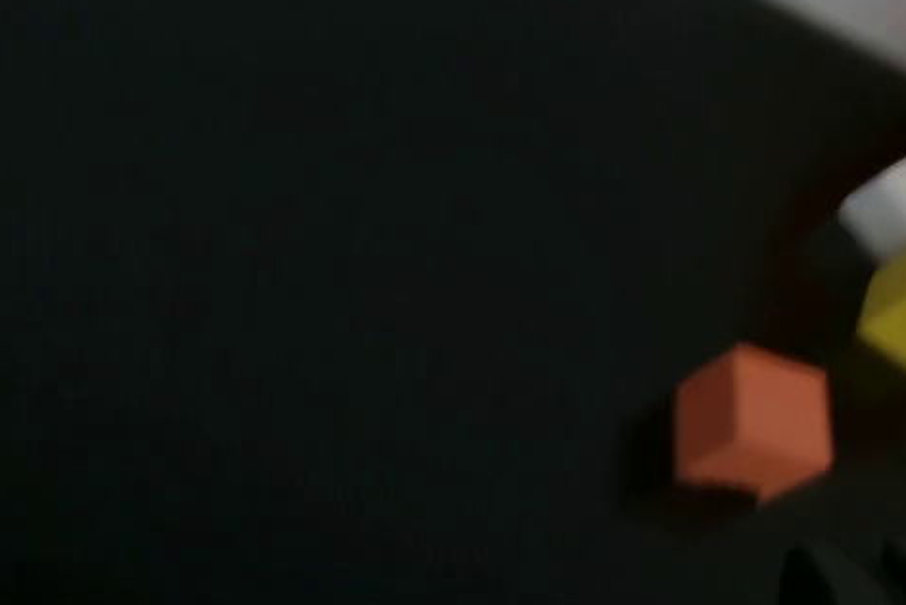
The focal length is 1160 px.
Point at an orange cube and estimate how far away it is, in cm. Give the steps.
Position in the image: (753, 423)
Edge pixels: (676, 422), (828, 422)
Span in the image = 828 - 676 = 152 px
Actual span: about 5.0 cm
Depth = focal length * actual span / span in the image = 1160 * 5.0 / 152 = 38.2 cm
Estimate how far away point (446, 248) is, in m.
0.414
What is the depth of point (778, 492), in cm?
41.0
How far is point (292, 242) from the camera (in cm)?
38.9
